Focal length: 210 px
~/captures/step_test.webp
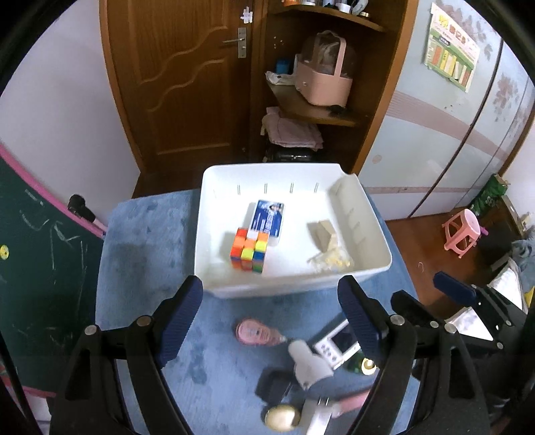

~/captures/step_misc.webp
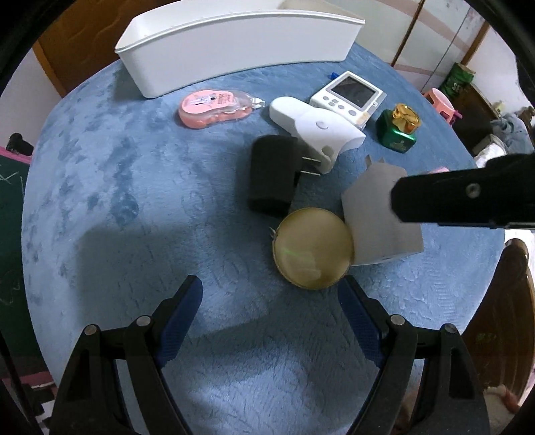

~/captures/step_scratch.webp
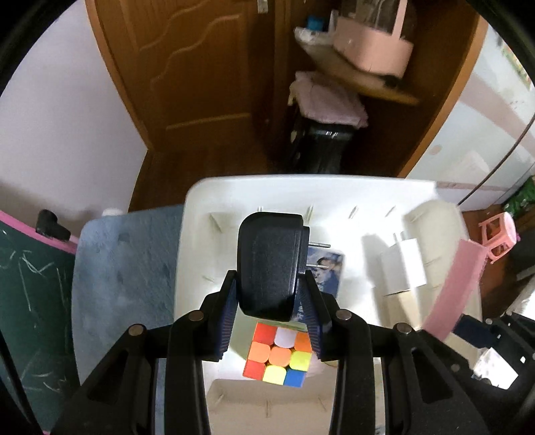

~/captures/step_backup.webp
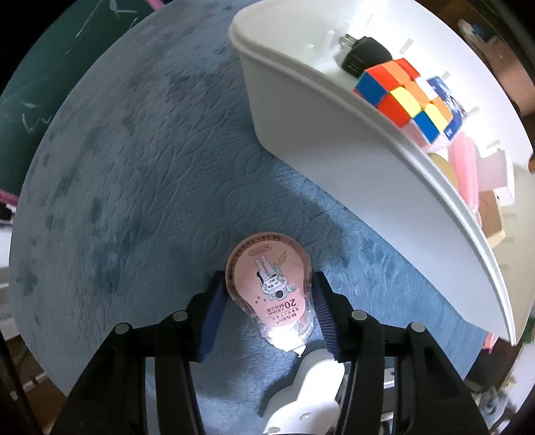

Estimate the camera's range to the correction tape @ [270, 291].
0.098m
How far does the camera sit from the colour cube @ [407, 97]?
0.073m
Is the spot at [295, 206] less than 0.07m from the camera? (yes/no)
No
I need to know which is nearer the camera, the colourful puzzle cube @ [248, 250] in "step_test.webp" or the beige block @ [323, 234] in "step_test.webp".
The colourful puzzle cube
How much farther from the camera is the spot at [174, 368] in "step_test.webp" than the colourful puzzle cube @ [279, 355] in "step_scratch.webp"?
0.096m
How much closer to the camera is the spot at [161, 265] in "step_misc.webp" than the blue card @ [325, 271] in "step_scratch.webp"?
0.068m
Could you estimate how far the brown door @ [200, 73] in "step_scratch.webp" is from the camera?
0.750m
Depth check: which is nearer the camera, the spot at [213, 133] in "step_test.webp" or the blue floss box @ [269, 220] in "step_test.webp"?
The blue floss box @ [269, 220] in "step_test.webp"
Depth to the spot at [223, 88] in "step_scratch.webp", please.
0.849m
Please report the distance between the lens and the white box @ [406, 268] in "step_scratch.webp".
0.175m
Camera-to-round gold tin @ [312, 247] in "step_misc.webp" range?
0.118m
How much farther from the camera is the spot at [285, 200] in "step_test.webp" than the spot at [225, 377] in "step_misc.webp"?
0.338m
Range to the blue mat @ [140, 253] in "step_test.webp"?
0.347m
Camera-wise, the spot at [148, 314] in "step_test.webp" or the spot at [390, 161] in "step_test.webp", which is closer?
The spot at [148, 314] in "step_test.webp"
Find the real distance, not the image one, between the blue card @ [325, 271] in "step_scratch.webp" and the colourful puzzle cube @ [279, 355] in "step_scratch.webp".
0.092m
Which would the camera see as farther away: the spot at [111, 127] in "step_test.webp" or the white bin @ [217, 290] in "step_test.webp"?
The spot at [111, 127] in "step_test.webp"
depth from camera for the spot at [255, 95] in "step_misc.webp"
0.180m
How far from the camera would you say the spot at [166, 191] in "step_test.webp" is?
1.234m
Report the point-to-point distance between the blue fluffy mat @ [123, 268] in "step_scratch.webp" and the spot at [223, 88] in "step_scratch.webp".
0.965m
